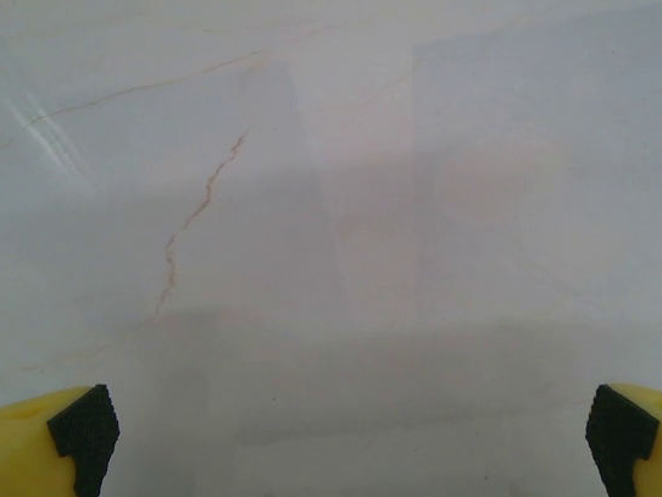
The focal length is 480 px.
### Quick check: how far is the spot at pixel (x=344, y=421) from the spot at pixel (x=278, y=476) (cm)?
Approximately 2.4 centimetres.

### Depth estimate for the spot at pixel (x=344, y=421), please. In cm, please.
I'd say 14.3 centimetres.

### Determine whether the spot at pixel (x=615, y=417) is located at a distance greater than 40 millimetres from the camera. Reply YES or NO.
YES.

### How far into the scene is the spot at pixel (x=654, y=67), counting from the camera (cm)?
It's 21.0 centimetres away.

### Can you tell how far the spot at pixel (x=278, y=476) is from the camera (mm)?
I'd estimate 137 millimetres.

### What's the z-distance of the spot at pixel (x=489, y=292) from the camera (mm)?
Roughly 160 millimetres.

